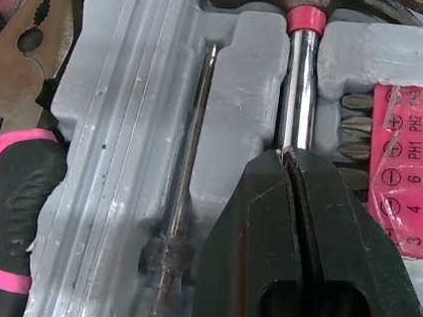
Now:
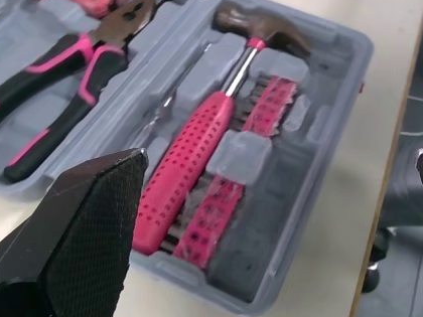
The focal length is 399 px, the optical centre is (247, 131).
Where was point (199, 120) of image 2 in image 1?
hidden
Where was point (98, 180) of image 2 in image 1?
on the gripper
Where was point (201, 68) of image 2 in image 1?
[222, 117]
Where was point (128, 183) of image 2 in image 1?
on the gripper
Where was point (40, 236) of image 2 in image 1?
on the gripper
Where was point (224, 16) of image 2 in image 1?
out of view
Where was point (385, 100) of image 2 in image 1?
out of view
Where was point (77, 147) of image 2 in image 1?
out of view
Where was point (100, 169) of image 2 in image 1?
on the gripper
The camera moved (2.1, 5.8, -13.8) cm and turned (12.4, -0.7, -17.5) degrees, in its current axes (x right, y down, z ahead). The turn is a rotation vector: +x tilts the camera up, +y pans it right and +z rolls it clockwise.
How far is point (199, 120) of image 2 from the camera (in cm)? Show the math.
Match in image 1: hidden, so can't triangulate
Estimated depth ≈ 22.6 cm
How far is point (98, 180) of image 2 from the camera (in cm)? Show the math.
Match in image 1: it moves with the camera, so can't triangulate
Estimated depth ≈ 7.4 cm
